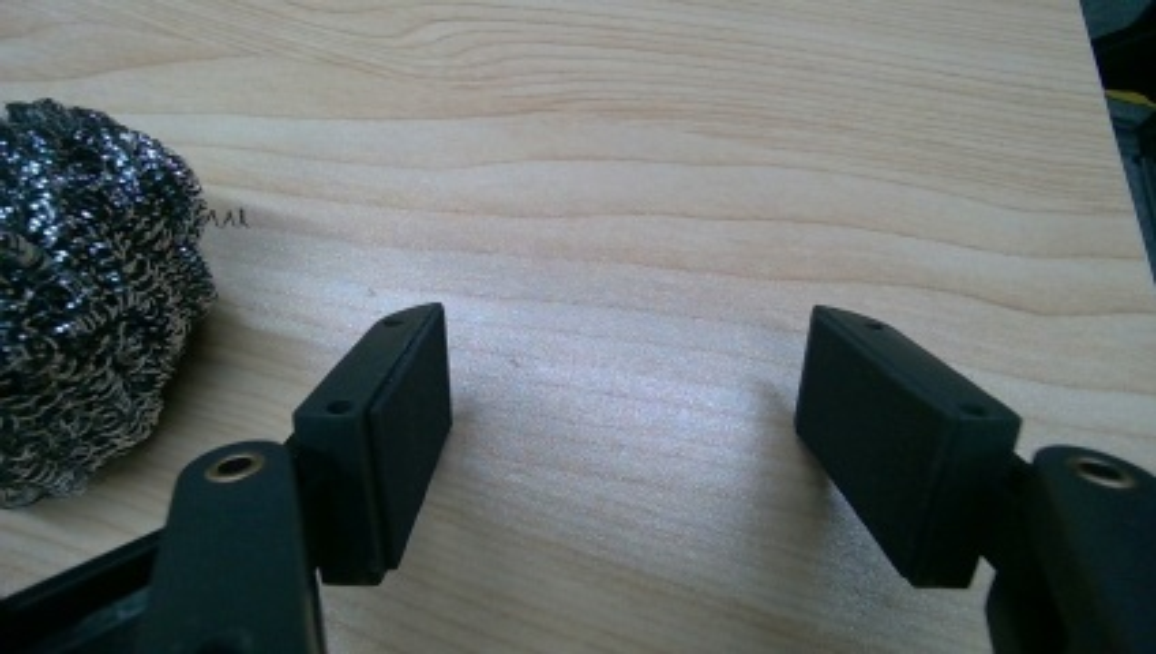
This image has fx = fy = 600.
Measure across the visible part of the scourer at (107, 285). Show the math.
Real span ≈ 5.2 cm
Edge pixels: (107, 118), (107, 459)
Span in pixels = 459 − 118 = 341 px
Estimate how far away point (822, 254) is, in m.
0.12
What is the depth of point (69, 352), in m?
0.07
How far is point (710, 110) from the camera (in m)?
0.15
